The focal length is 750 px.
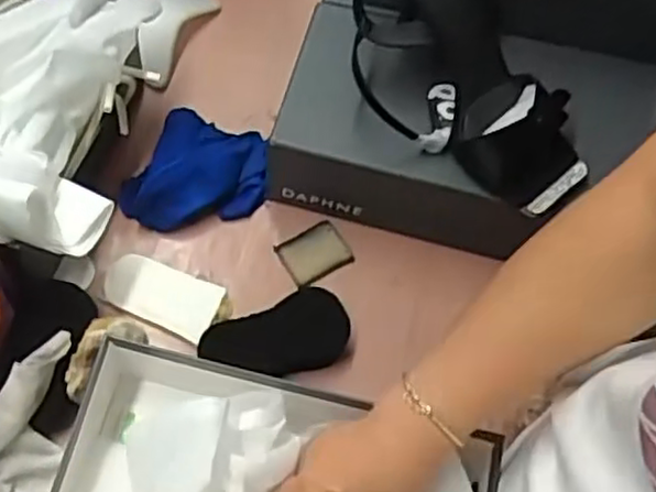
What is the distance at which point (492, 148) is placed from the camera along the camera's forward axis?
1.988 feet

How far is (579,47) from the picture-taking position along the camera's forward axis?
2.328ft

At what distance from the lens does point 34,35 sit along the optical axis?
55.4cm

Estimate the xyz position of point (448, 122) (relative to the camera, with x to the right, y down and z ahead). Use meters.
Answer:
(0.092, -0.098, 0.659)

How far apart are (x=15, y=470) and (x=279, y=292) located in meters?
0.268

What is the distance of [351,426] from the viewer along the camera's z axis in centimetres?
51.5

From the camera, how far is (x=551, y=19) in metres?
0.677

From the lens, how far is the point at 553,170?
0.622 metres

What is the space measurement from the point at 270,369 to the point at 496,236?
224 mm

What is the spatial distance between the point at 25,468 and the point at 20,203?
0.215 metres

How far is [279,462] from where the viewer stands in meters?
0.525

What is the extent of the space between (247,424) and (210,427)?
4.7 cm

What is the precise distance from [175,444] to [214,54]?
0.508 meters

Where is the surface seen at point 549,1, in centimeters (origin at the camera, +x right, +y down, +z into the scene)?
(16.8, -19.0, 66.0)

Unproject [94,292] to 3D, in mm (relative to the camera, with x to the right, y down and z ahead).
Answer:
(-215, 43, 660)

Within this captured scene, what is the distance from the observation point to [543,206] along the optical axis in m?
0.617

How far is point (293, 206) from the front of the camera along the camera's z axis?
0.716 m
